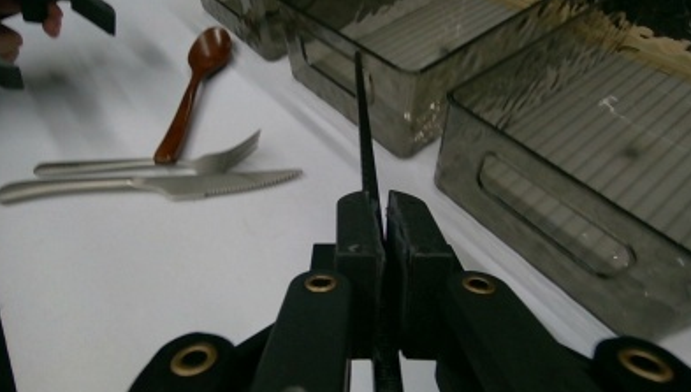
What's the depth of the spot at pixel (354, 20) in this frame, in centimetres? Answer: 37.4 centimeters
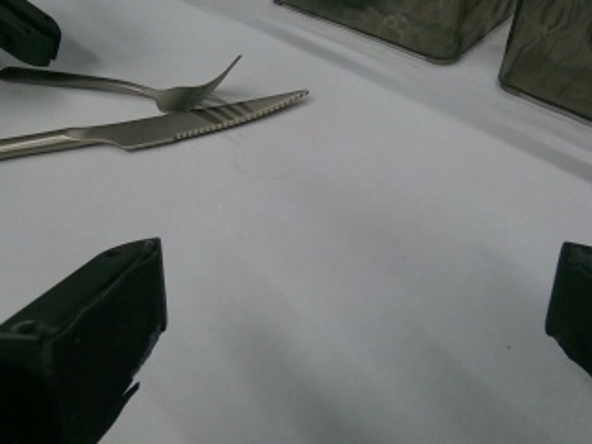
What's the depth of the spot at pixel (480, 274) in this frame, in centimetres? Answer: 13.3 centimeters
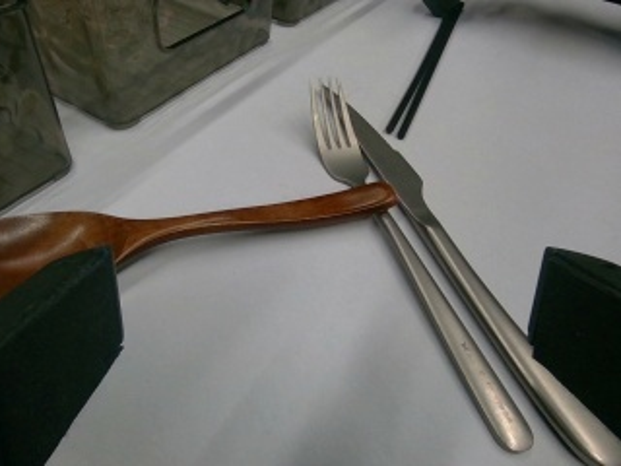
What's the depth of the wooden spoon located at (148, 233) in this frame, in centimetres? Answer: 16.5 centimeters
